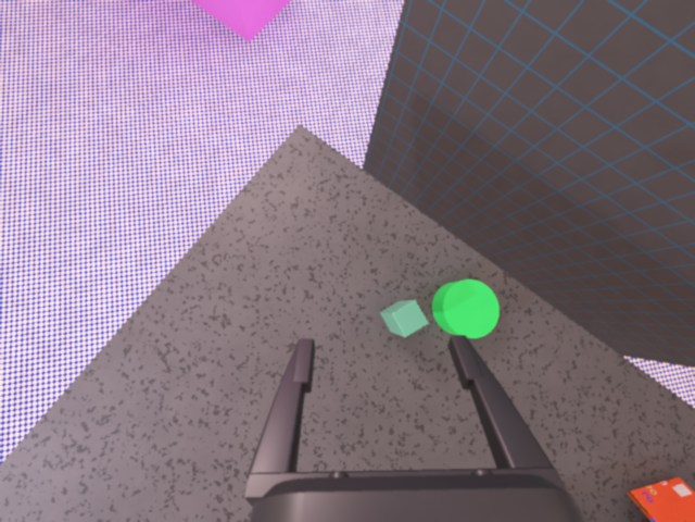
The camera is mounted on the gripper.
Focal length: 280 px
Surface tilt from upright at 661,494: 40 deg
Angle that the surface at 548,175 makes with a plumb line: 0 deg
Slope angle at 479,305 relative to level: 0 deg
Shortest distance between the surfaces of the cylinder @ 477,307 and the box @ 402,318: 2.6 centimetres
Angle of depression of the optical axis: 80 deg
